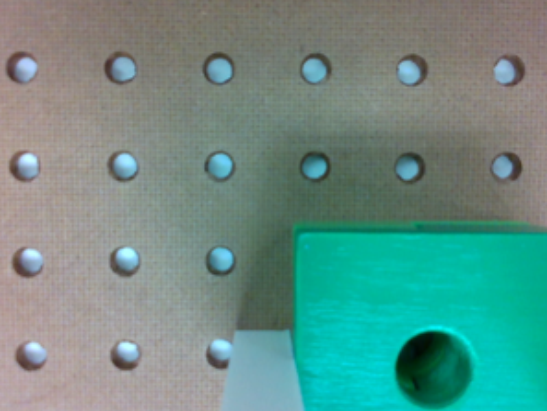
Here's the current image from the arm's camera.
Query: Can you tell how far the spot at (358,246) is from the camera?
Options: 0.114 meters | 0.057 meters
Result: 0.114 meters
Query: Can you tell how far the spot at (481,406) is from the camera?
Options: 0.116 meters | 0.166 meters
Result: 0.116 meters
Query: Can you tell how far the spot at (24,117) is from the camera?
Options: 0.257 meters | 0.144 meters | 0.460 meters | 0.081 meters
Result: 0.144 meters
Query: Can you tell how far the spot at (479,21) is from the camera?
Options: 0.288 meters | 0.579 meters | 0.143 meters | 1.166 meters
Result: 0.143 meters
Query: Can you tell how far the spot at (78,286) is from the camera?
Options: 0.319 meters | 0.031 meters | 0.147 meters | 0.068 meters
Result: 0.147 meters
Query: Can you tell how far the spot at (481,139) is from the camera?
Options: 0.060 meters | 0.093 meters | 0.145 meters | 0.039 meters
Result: 0.145 meters
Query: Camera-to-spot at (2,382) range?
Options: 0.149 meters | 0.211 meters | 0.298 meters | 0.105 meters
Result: 0.149 meters
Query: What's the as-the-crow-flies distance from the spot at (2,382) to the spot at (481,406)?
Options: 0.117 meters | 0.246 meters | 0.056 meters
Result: 0.117 meters
